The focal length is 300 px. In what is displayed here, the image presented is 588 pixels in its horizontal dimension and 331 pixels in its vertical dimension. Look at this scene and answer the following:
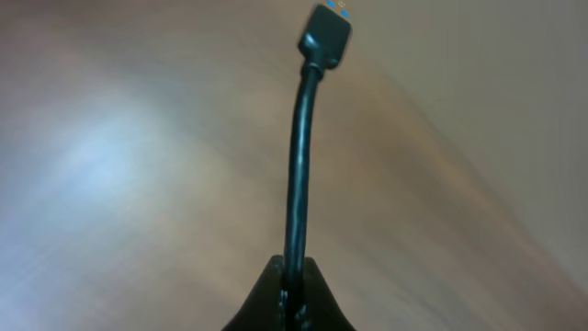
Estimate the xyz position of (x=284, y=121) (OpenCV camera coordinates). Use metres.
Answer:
(-0.014, -0.060, 0.404)

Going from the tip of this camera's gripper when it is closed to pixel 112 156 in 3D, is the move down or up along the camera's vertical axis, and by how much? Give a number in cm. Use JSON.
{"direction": "up", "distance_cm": 4.4}

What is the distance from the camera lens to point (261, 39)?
1.359 feet

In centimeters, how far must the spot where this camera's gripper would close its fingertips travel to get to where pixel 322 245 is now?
30.7

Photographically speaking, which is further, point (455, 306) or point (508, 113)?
point (455, 306)

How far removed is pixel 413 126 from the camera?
1.620 ft

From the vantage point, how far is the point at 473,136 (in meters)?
0.456

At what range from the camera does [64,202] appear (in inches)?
11.52

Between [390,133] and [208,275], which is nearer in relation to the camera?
[208,275]

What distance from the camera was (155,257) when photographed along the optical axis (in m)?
0.314

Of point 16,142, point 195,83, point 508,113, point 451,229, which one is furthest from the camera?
point 451,229

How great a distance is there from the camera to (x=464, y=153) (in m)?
0.491

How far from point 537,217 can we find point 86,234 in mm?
657

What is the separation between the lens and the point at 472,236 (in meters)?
0.499

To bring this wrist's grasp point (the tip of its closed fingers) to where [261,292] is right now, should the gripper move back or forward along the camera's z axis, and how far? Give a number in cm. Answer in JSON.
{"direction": "back", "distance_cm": 2.7}

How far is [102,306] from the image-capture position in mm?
289

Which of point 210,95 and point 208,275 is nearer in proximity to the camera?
point 208,275

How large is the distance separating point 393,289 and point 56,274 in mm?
399

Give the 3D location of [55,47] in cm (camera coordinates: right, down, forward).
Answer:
(-25.6, -12.7, 31.5)

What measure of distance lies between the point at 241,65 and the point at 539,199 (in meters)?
0.505

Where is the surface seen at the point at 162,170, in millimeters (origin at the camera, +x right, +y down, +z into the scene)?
(-149, 5, 333)

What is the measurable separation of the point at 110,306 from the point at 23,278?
79 mm

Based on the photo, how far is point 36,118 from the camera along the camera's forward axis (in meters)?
0.297

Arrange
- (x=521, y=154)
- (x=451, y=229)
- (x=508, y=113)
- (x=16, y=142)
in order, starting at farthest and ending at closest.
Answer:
(x=451, y=229)
(x=521, y=154)
(x=508, y=113)
(x=16, y=142)

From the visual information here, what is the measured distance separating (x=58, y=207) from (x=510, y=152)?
576mm

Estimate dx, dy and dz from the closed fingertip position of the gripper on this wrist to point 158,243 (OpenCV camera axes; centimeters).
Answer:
(-14.5, 4.9, 22.3)

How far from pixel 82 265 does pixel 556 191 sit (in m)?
0.624
